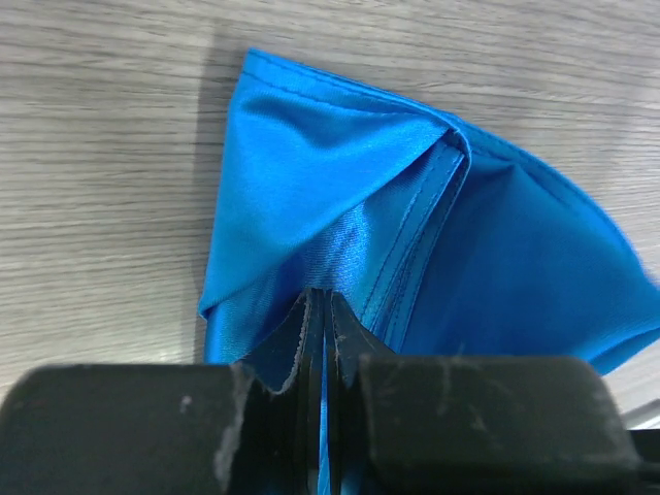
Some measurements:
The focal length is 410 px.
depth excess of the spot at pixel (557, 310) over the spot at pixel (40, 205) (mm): 44
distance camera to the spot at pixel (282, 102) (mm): 112
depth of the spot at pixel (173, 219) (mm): 119
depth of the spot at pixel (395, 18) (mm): 119
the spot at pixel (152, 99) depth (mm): 102
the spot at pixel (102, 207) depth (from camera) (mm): 109
